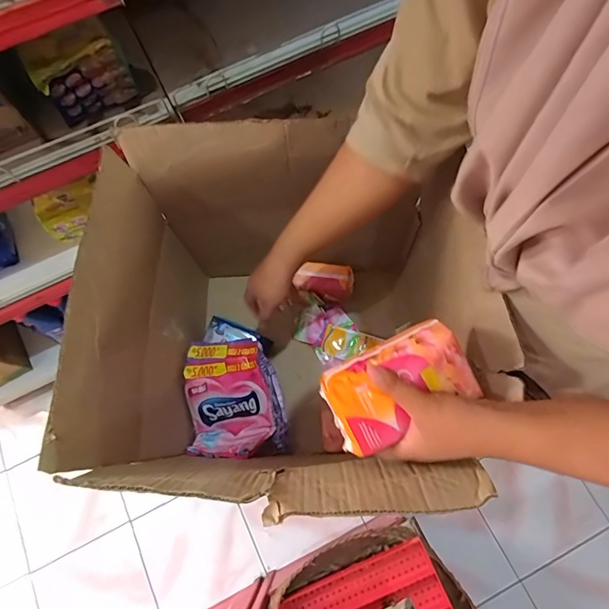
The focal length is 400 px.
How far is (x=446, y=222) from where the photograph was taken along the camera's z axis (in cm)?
48.7

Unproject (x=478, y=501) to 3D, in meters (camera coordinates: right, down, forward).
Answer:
(0.152, 0.173, 0.347)

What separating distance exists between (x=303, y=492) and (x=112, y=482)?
6.90 inches

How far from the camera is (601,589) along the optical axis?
1.02 meters

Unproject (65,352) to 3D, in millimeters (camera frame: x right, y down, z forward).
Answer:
(-235, 47, 394)

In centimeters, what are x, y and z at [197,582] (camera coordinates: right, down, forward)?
(-28.4, 73.8, 105.8)

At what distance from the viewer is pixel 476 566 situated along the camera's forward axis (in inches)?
41.96

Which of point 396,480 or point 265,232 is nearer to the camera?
point 396,480

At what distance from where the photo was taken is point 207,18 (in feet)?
2.83

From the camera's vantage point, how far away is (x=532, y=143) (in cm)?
21.5

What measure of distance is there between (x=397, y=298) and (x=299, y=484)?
49.6 centimetres

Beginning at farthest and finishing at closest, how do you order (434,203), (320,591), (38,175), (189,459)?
(320,591) → (38,175) → (189,459) → (434,203)

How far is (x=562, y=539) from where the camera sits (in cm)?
105.6

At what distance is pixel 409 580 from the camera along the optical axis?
0.81 metres

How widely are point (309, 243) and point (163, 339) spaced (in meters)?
0.35

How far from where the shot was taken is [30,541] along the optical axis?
1.14 meters

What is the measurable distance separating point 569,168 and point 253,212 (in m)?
0.47

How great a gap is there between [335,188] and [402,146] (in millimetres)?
81

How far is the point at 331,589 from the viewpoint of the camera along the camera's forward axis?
2.748 feet

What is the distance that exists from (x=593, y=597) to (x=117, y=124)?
1544 millimetres

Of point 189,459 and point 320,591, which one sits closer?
point 189,459

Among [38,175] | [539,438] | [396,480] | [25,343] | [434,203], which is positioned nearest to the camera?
[539,438]
